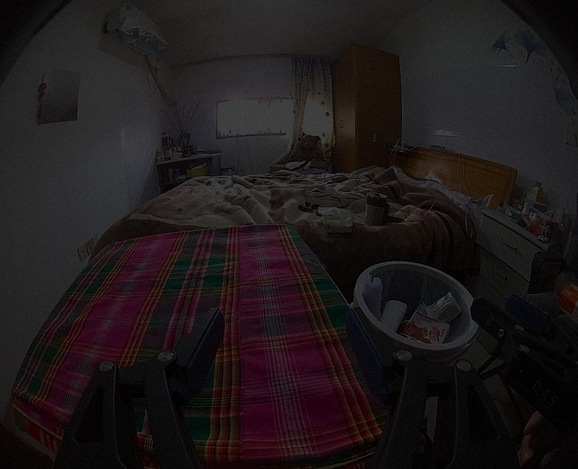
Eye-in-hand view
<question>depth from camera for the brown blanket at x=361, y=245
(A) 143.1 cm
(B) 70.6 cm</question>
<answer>(B)</answer>
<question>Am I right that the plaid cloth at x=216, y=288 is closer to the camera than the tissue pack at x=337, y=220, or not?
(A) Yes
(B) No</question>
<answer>(A)</answer>
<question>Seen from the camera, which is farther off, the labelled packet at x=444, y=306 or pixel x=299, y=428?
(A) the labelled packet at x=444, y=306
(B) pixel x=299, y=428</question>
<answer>(A)</answer>
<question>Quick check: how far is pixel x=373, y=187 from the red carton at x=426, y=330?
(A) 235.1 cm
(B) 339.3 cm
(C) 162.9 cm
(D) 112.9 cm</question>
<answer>(D)</answer>
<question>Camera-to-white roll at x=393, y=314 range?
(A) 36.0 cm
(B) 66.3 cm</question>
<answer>(A)</answer>
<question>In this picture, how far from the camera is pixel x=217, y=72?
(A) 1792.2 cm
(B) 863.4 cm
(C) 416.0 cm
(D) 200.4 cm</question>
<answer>(D)</answer>
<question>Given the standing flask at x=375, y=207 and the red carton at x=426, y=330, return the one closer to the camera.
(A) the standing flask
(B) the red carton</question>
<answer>(B)</answer>
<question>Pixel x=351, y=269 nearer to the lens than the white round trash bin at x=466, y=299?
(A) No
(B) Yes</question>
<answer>(A)</answer>
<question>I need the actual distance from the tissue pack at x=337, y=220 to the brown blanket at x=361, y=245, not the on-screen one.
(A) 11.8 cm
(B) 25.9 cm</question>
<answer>(A)</answer>
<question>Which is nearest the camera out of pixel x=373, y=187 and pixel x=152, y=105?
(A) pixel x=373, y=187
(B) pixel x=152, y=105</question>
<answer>(A)</answer>
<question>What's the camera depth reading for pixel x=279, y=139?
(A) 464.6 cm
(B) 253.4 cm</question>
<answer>(B)</answer>
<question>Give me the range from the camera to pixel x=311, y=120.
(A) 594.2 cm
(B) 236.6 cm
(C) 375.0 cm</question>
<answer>(B)</answer>
